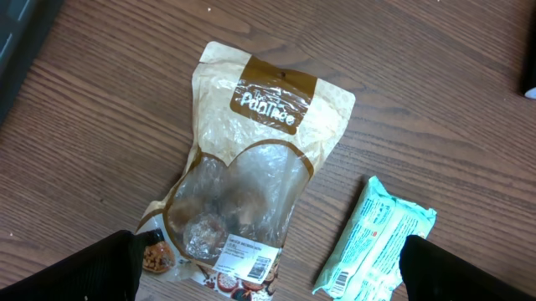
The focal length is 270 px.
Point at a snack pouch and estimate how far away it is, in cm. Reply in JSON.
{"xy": [272, 113], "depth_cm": 25.2}
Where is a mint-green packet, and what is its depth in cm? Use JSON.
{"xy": [360, 277], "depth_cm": 26.3}
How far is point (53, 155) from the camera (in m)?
0.257
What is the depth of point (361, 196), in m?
0.263
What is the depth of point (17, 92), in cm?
25.2
